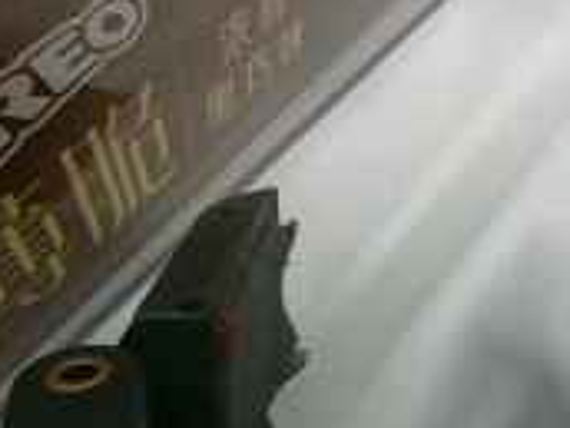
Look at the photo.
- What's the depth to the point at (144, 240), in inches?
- The camera is 4.5 inches from the point at (144, 240).
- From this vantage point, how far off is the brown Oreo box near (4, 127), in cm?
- Looks like 8.1 centimetres.
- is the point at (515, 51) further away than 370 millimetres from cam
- no
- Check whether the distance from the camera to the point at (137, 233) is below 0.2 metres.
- yes
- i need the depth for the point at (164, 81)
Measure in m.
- That's 0.099 metres.
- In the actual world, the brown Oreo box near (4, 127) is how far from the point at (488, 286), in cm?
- ~7.9 centimetres
